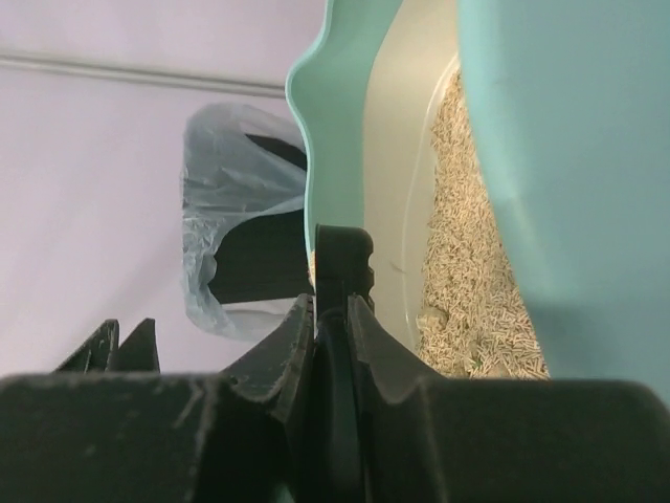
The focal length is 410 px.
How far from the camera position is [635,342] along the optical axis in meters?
0.116

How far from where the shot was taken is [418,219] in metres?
0.433

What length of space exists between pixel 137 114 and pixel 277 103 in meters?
0.300

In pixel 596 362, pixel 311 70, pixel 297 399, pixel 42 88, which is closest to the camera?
pixel 297 399

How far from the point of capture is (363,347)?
0.094m

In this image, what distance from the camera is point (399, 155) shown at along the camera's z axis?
0.438 metres

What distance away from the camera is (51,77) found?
80.2cm

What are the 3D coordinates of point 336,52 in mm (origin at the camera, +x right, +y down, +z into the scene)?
(0, -182, 366)

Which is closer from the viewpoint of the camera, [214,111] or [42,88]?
[214,111]

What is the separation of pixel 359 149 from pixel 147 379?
16.28 inches

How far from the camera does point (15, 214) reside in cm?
76.8

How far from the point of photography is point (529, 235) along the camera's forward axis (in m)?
0.125

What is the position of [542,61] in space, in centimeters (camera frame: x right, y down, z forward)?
(6.3, -5.9, 12.4)

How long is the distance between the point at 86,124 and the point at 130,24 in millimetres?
231

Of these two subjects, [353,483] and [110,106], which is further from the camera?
[110,106]

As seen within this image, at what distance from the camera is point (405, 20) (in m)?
0.357

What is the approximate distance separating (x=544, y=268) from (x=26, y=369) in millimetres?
927

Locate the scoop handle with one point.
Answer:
(342, 315)
